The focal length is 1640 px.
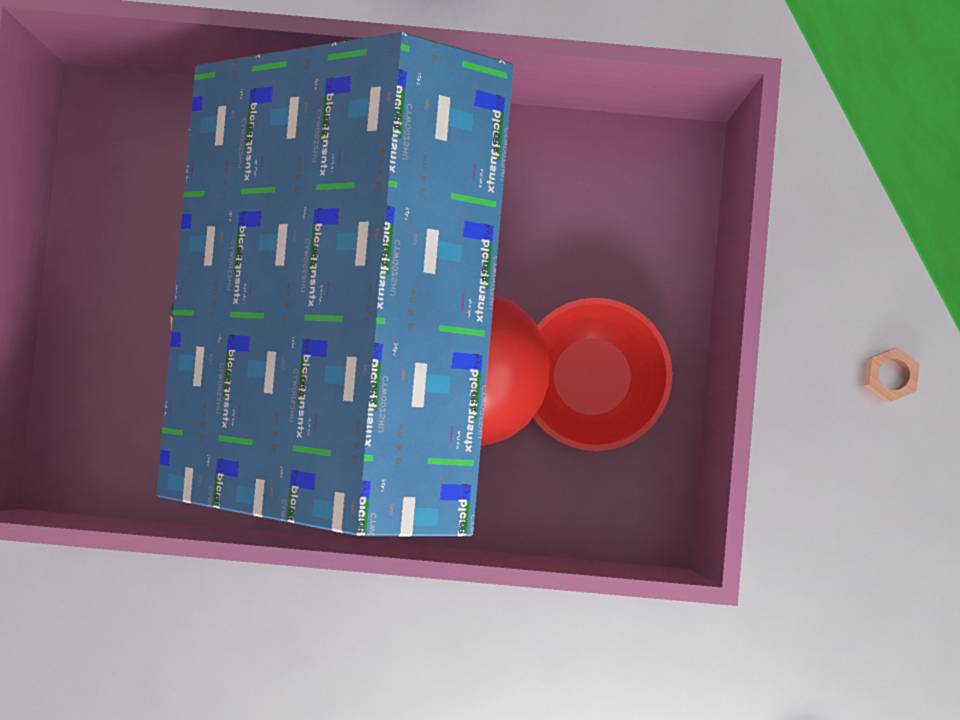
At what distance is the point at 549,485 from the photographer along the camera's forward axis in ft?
2.901

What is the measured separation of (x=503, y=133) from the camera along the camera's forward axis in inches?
27.83

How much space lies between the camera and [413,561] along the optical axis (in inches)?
30.14

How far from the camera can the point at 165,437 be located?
77.0 centimetres

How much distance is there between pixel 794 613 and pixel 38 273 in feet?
1.468

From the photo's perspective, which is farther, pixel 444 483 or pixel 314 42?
pixel 314 42

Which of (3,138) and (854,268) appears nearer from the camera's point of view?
(3,138)

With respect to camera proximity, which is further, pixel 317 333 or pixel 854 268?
pixel 854 268

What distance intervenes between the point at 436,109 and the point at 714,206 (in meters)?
0.258

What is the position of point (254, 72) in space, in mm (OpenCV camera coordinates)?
(-102, -130, 740)

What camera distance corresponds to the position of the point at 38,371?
0.887m

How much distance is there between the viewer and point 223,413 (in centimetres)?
73.7

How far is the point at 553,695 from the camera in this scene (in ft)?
2.891

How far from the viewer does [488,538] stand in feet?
2.896

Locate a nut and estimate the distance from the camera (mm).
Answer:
(908, 372), 880 mm

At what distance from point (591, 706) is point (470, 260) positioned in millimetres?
301

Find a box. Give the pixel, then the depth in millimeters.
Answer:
[338,285], 683 millimeters

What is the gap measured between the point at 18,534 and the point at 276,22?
0.271 m

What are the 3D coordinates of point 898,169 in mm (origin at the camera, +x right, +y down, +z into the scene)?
(411, -187, 1607)
